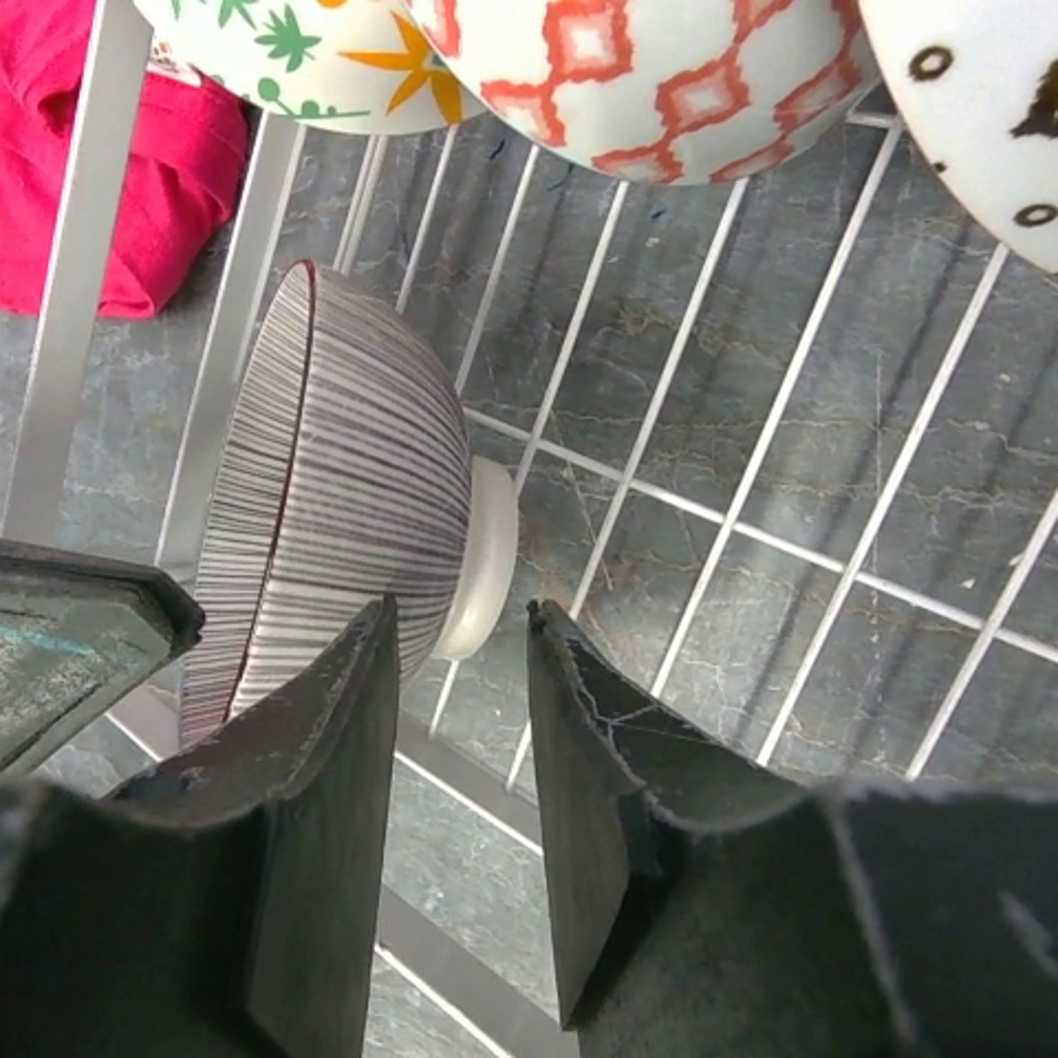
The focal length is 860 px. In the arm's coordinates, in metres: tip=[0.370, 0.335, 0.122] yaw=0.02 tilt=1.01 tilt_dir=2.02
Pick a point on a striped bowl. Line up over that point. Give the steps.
Striped bowl: at (351, 497)
Spot straight below the gripper: (677, 589)
Gap right in the picture ≈ -0.030 m
Gap up in the picture ≈ 0.024 m
Picture right, in the arm's axes = (cos(yaw), sin(yaw)) = (cos(0.02), sin(0.02)) = (1.000, 0.020)
Picture up, in the arm's axes = (-sin(yaw), cos(yaw)) = (-0.020, 1.000)
Move = gap right × picture right + gap up × picture up = -0.030 × (1.000, 0.020) + 0.024 × (-0.020, 1.000) = (-0.030, 0.023) m
Target = tip + move = (0.370, 0.335) + (-0.030, 0.023) = (0.340, 0.358) m
Distance to move = √((-0.030)² + 0.023²) = 0.038 m
Lined up to begin with (within 0.02 m)? 0.038 ≥ 0.02, so no
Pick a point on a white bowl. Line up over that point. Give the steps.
White bowl: at (331, 65)
Spot straight below the gripper: (677, 589)
Gap right in the picture ≈ -0.038 m
Gap up in the picture ≈ 0.113 m
Picture right, in the arm's axes = (cos(yaw), sin(yaw)) = (cos(0.02), sin(0.02)) = (1.000, 0.020)
Picture up, in the arm's axes = (-sin(yaw), cos(yaw)) = (-0.020, 1.000)
Move = gap right × picture right + gap up × picture up = -0.038 × (1.000, 0.020) + 0.113 × (-0.020, 1.000) = (-0.040, 0.112) m
Target = tip + move = (0.370, 0.335) + (-0.040, 0.112) = (0.330, 0.447) m
Distance to move = √((-0.040)² + 0.112²) = 0.119 m
Lined up to begin with (within 0.02 m)? 0.119 ≥ 0.02, so no
